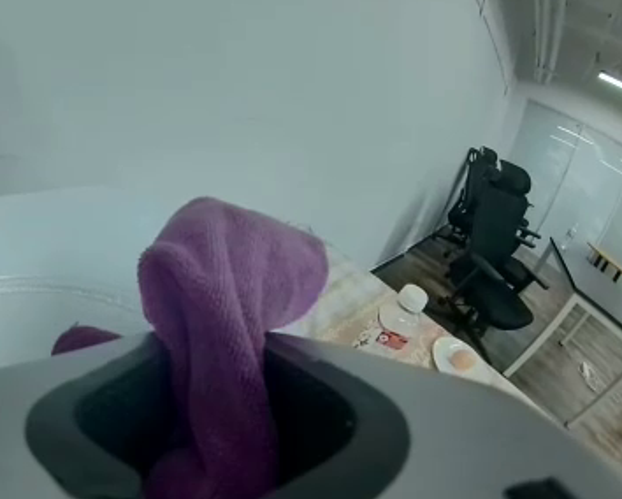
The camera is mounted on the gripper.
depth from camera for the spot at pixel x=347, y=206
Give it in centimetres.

The depth is 128.3 cm.

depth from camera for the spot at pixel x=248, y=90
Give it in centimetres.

The depth is 56.8 cm.

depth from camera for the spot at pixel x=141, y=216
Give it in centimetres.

The depth is 52.5 cm.

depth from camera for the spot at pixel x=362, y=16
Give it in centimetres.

The depth is 71.4 cm.

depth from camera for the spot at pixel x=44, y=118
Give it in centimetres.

The depth is 26.7 cm.

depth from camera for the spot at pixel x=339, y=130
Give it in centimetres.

The depth is 93.6 cm.

